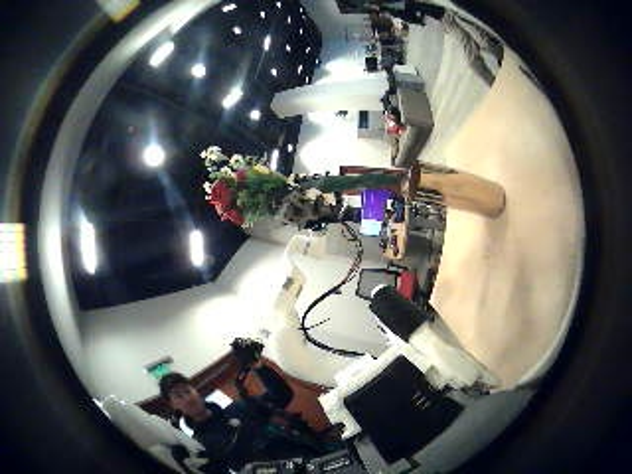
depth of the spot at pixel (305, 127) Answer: Looks like 387.4cm.
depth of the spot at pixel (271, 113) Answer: Looks like 351.2cm.
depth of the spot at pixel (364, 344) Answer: Looks like 150.7cm.
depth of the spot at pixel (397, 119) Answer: Looks like 193.5cm.
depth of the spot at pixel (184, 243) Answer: Looks like 228.7cm.
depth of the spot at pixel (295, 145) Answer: Looks like 406.5cm.
